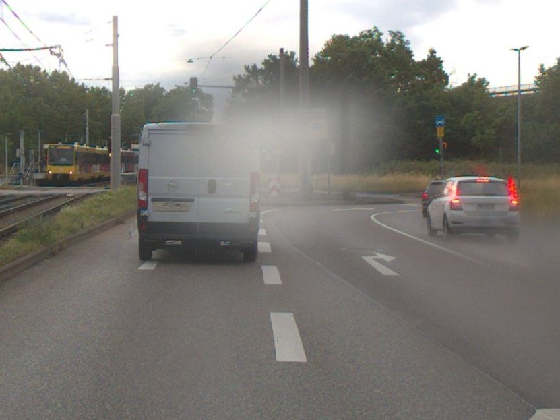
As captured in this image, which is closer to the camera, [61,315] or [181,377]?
[181,377]

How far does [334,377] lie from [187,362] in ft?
4.18

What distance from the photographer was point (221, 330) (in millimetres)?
10471

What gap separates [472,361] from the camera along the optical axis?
9145mm

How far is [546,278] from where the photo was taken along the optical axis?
54.7ft

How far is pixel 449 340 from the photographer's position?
10.3m

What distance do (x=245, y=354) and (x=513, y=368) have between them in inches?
86.1

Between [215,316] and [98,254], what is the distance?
8.41 meters

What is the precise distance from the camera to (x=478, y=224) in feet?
80.3

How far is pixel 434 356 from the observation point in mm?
9394

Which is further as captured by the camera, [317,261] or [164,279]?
[317,261]

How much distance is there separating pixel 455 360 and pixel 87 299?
514 centimetres

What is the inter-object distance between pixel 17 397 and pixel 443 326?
526 cm

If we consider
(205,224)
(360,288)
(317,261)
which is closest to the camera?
(360,288)

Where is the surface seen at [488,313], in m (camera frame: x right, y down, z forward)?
(2.30, 1.09, 12.30)

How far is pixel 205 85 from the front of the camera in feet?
209

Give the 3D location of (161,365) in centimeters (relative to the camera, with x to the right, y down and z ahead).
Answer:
(-94, 117, 863)

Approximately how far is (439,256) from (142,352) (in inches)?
488

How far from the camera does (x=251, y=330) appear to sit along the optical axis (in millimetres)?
10576

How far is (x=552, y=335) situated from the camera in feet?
34.8

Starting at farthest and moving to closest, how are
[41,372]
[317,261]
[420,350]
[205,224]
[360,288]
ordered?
[317,261] → [205,224] → [360,288] → [420,350] → [41,372]

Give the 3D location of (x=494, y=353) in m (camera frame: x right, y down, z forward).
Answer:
(1.85, 1.18, 9.64)

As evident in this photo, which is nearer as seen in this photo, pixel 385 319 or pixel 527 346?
pixel 527 346
